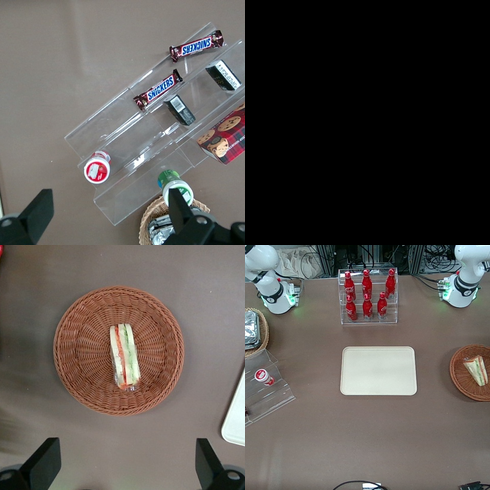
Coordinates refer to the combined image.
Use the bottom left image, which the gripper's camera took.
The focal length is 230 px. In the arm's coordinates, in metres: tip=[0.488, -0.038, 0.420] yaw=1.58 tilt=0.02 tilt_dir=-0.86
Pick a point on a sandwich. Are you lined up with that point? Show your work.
Sandwich: at (124, 355)
Where the gripper would land: (143, 359)
Gap right in the picture ~ -0.039 m
Gap up in the picture ~ 0.019 m
Picture right, in the arm's axes = (cos(yaw), sin(yaw)) = (cos(1.58), sin(1.58)) = (-0.009, 1.000)
Picture up, in the arm's axes = (-sin(yaw), cos(yaw)) = (-1.000, -0.009)
Move = gap right * picture right + gap up * picture up = -0.039 * (-0.009, 1.000) + 0.019 * (-1.000, -0.009) = (-0.019, -0.039) m
New position = tip + move = (0.488, -0.038) + (-0.019, -0.039) = (0.469, -0.077) m
Length of the move = sqrt((-0.019)**2 + (-0.039)**2) = 0.043 m
Lined up (within 0.02 m)? 0.043 >= 0.02, so no
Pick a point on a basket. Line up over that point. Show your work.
Basket: at (86, 370)
Where the gripper would land: (143, 359)
Gap right in the picture ~ -0.143 m
Gap up in the picture ~ -0.027 m
Picture right, in the arm's axes = (cos(yaw), sin(yaw)) = (cos(1.58), sin(1.58)) = (-0.009, 1.000)
Picture up, in the arm's axes = (-sin(yaw), cos(yaw)) = (-1.000, -0.009)
Move = gap right * picture right + gap up * picture up = -0.143 * (-0.009, 1.000) + (-0.027) * (-1.000, -0.009) = (0.028, -0.143) m
New position = tip + move = (0.488, -0.038) + (0.028, -0.143) = (0.516, -0.181) m
Length of the move = sqrt(0.028**2 + (-0.143)**2) = 0.146 m
Lined up before the move (within 0.02 m)? 0.146 >= 0.02, so no
